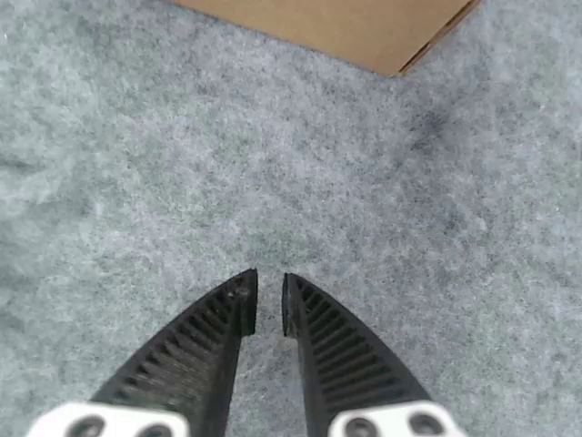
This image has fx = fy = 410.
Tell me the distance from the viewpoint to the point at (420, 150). roughly 22.2 cm
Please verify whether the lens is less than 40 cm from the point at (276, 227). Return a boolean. true
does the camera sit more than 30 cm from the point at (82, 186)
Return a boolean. false
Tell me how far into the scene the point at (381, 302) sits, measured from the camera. roughly 21.2 cm
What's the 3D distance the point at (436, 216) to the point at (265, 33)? roughly 12.9 cm
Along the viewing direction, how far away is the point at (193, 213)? roughly 19.6 cm
